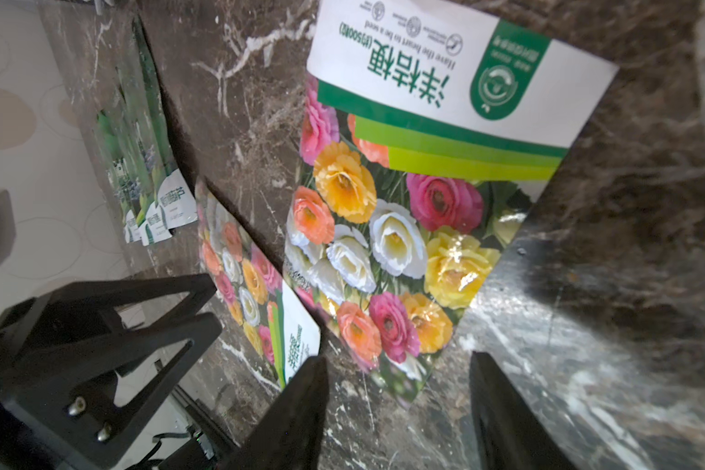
the glossy multicoloured flower-print seed packet @ (x=449, y=108) left/right of gripper: right
remaining stroke from the jaw tips to the glossy multicoloured flower-print seed packet @ (x=449, y=108) (centimeters): 4.7
hand-cam up/down offset from the gripper axis to the glossy multicoloured flower-print seed packet @ (x=449, y=108) (centimeters): 6.5 up
